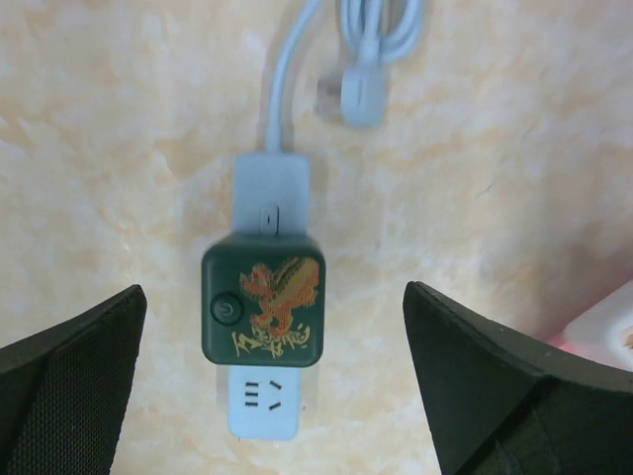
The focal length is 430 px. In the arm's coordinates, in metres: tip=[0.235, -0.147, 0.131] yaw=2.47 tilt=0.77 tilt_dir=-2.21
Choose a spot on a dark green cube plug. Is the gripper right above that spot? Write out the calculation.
Dark green cube plug: pixel (262, 291)
Going straight down, the gripper lands at: (280, 272)
Error right in the image ~ -0.008 m
Error up in the image ~ -0.008 m
Image right, in the arm's axes = (cos(yaw), sin(yaw)) = (cos(2.47), sin(2.47)) = (-0.783, 0.622)
Image up, in the arm's axes = (-sin(yaw), cos(yaw)) = (-0.622, -0.783)
Move = error right * image right + error up * image up = -0.008 * (-0.783, 0.622) + (-0.008) * (-0.622, -0.783) = (0.011, 0.001) m
Goal = tip + move = (0.235, -0.147) + (0.011, 0.001) = (0.246, -0.146) m
Length of the move = sqrt(0.011**2 + 0.001**2) = 0.011 m
Lined up (within 0.02 m)? 0.011 < 0.02, so yes
